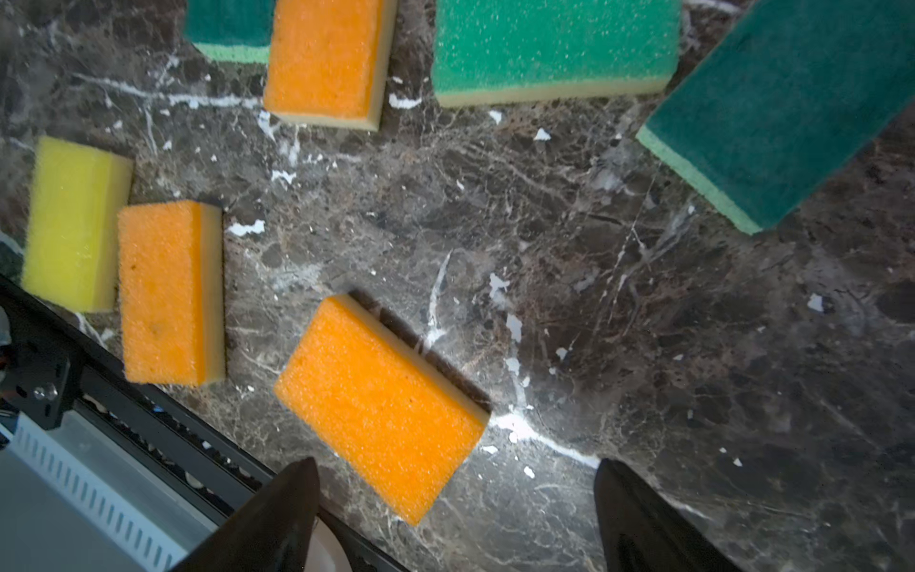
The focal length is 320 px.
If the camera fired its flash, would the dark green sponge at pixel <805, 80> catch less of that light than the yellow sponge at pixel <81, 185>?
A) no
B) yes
A
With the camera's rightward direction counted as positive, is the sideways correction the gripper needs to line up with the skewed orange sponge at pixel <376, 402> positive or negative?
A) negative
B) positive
A
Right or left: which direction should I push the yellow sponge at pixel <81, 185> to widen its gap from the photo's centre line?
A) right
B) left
B
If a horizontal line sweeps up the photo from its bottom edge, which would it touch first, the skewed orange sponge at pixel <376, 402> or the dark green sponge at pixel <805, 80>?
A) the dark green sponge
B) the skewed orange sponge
B
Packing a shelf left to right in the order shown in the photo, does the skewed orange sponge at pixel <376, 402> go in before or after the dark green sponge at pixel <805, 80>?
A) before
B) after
A
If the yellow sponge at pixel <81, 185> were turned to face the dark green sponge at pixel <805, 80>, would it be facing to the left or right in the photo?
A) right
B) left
A
